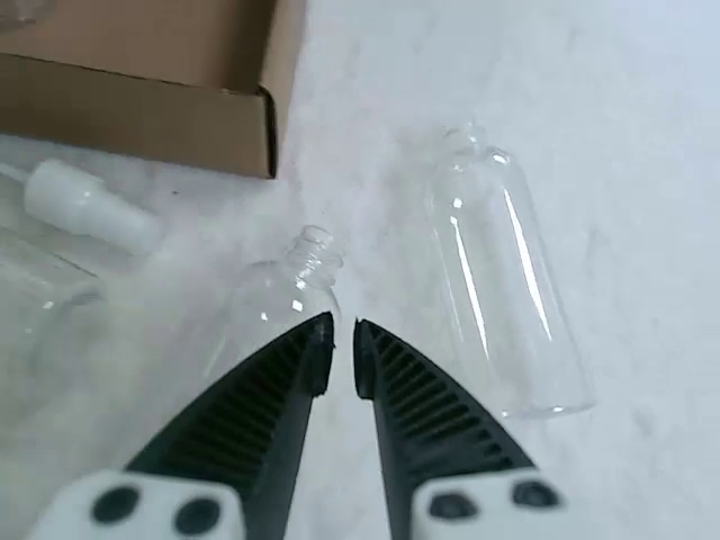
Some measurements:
To reach the bottle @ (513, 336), the cardboard box @ (186, 100) would have to move horizontally in the image, toward the right.
Considering only the image's vertical axis, the way the bottle lies from the cardboard box @ (186, 100) is down.
